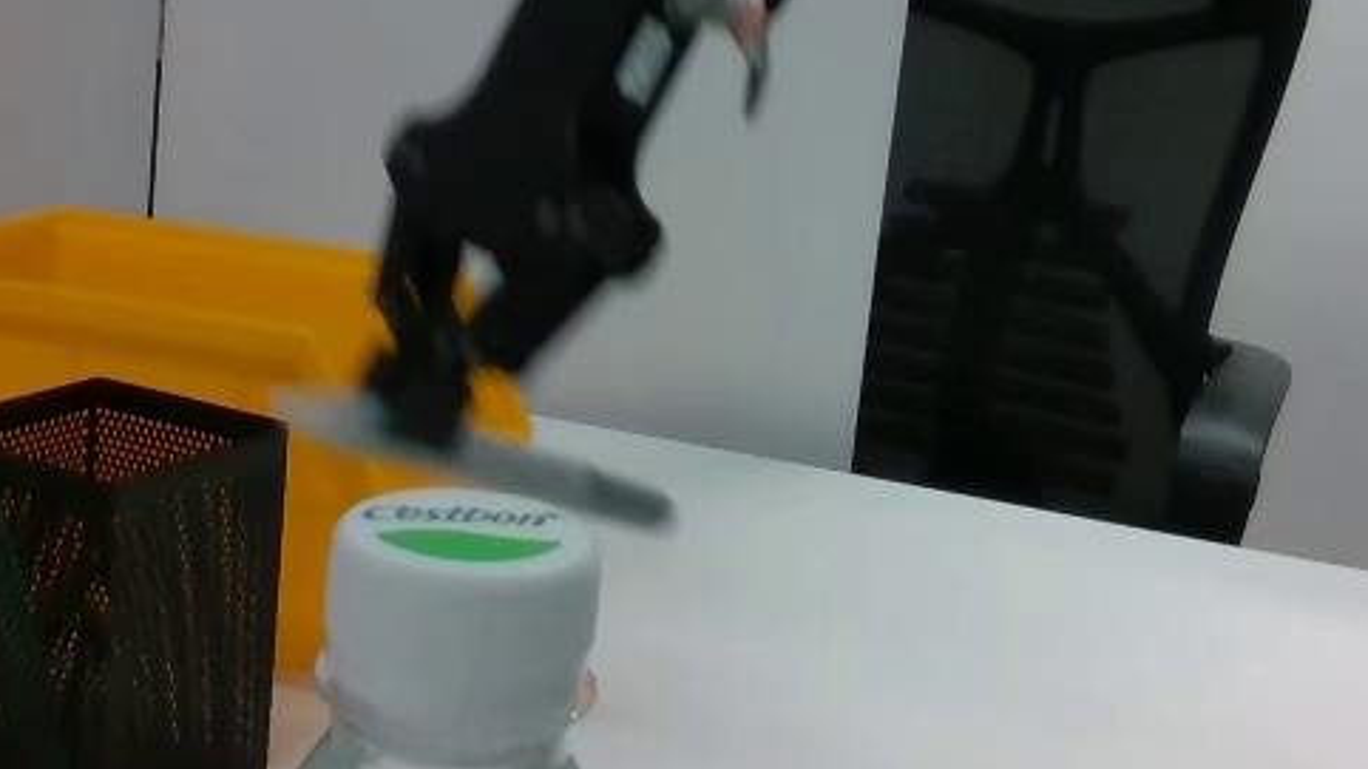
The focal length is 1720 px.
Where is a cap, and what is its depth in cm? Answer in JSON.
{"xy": [461, 594], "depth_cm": 18.6}
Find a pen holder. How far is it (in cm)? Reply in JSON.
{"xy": [95, 551], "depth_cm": 42.2}
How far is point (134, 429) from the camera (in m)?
0.505
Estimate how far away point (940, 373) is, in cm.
178.4
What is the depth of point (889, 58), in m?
0.879
